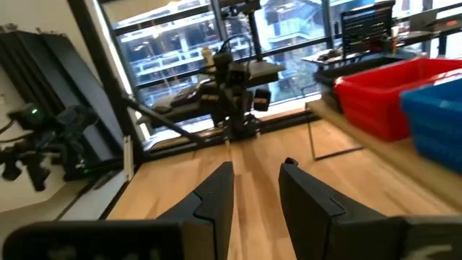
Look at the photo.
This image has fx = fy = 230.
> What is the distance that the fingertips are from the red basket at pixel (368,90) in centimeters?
24.9
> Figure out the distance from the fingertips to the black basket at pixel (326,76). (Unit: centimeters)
41.9
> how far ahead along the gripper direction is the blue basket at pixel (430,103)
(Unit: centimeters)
11.4
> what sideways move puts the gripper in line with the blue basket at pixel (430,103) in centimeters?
right: 17.0
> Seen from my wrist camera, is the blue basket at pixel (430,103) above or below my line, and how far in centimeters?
up: 0.4
